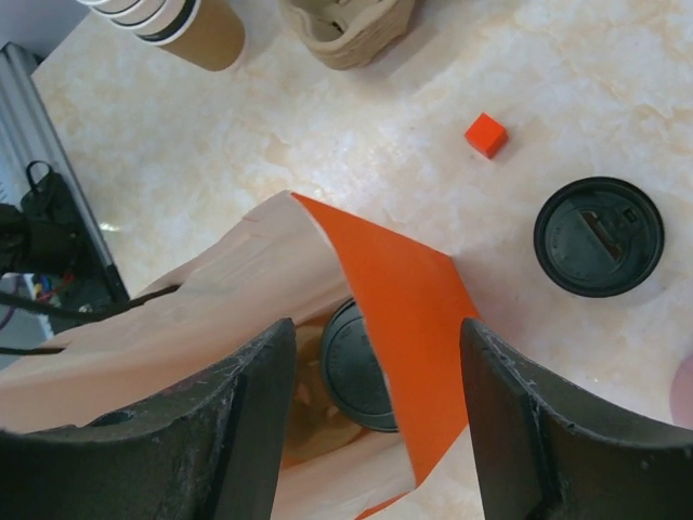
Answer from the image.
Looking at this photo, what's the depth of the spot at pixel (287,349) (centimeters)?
about 13.6 cm
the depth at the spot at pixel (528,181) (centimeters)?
about 38.8 cm
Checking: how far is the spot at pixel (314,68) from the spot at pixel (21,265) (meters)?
about 0.378 m
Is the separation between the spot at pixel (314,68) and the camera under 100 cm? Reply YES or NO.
YES
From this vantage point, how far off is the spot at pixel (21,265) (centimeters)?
about 53.2 cm
